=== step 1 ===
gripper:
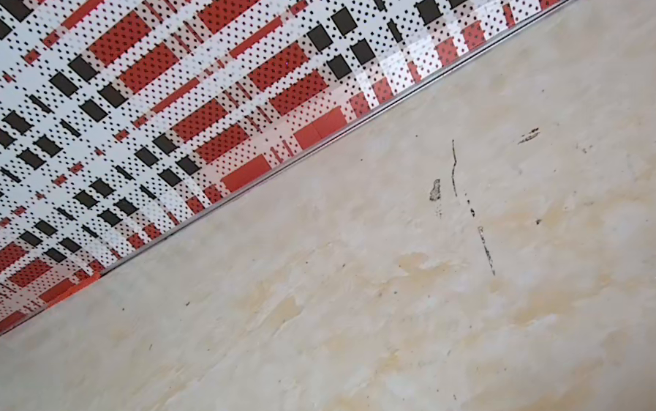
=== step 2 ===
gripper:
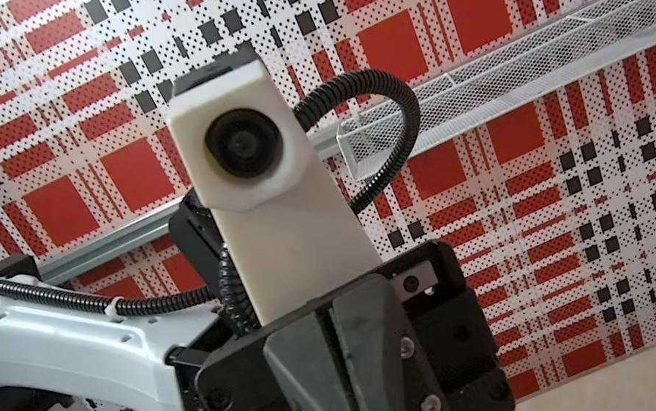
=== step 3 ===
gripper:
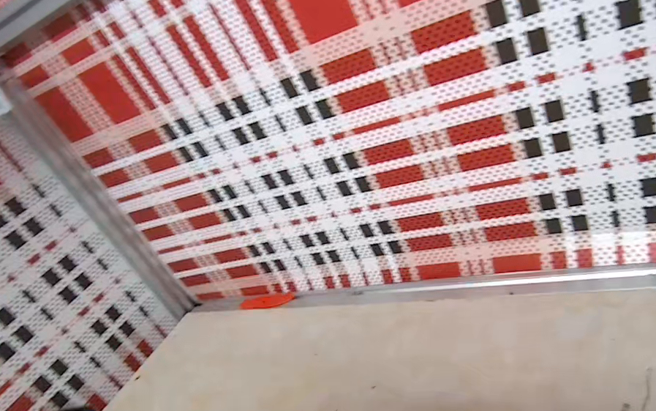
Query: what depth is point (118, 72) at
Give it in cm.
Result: 73.6 centimeters.
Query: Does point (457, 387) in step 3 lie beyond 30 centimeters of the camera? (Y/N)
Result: Y.
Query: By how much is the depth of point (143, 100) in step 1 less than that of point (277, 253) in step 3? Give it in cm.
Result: 21.0 centimeters.
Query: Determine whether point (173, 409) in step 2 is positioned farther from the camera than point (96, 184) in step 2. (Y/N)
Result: N.
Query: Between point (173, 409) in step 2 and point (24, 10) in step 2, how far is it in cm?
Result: 56.7 centimeters.
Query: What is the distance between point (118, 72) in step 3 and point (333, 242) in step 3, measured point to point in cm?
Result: 34.8 centimeters.
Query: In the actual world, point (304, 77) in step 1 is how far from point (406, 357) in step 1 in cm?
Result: 36.9 centimeters.
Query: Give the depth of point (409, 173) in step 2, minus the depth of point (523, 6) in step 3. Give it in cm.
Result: 23.2 centimeters.
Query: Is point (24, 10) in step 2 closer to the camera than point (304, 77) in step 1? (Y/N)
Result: N.
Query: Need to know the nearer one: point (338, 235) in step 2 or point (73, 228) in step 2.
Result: Point (338, 235) in step 2.
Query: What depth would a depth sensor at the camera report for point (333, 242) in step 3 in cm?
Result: 74.3 centimeters.
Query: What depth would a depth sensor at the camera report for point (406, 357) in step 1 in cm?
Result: 27.3 centimeters.
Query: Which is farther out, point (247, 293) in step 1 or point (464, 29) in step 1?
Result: Point (464, 29) in step 1.
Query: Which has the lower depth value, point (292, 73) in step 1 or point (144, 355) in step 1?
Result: Point (144, 355) in step 1.
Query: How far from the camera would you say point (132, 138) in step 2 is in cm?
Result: 71.1 centimeters.
